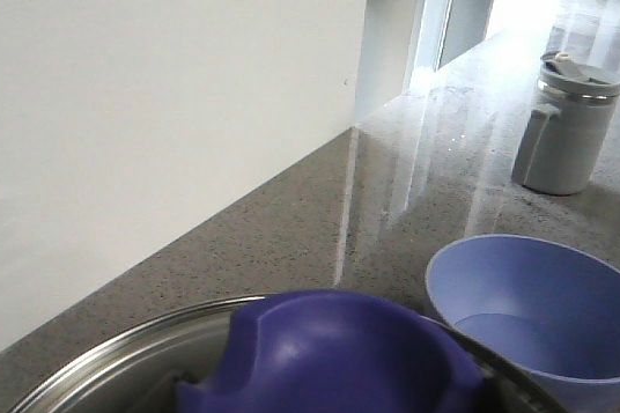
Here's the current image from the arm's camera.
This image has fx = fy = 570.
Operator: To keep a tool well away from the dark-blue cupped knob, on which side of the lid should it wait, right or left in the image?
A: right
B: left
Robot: A
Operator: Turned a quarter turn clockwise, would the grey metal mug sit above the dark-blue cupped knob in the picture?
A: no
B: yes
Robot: A
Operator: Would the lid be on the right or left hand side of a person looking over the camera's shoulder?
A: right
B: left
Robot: A
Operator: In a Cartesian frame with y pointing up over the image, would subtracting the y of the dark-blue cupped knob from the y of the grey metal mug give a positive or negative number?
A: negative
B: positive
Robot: B
